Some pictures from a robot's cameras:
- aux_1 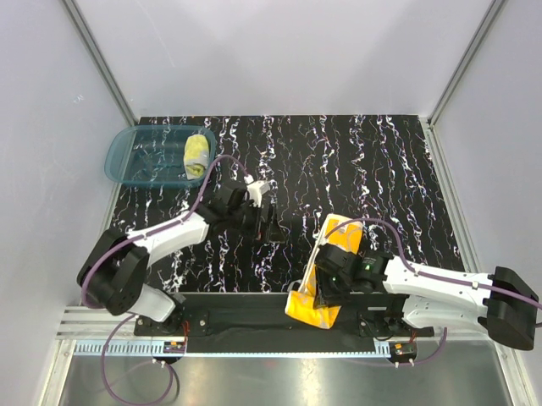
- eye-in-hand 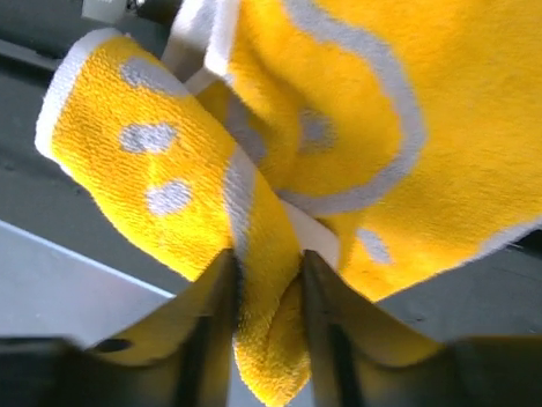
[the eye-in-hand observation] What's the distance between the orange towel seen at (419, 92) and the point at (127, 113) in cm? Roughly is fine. 8
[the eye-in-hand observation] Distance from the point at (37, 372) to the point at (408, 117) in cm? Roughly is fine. 12
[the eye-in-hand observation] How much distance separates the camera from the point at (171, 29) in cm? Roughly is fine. 15
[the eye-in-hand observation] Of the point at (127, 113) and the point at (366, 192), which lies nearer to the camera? point at (127, 113)
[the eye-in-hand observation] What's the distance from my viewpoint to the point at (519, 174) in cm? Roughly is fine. 13
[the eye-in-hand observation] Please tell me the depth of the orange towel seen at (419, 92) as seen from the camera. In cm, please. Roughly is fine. 12
